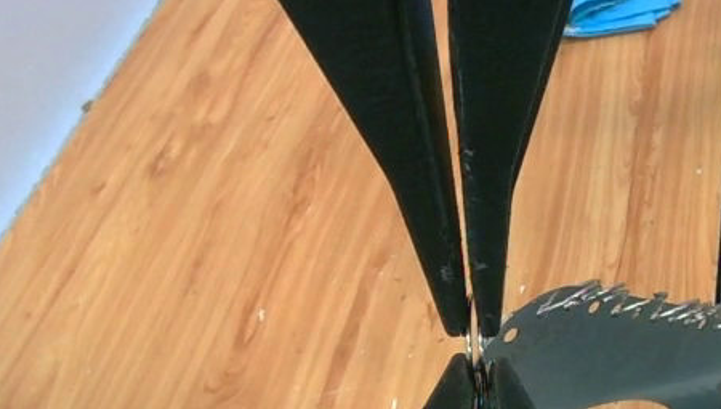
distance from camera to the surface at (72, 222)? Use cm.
roughly 76.5 cm
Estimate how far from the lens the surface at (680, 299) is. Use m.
roughly 0.444 m
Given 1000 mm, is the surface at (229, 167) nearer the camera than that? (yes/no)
yes
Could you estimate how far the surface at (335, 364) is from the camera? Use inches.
roughly 20.8 in
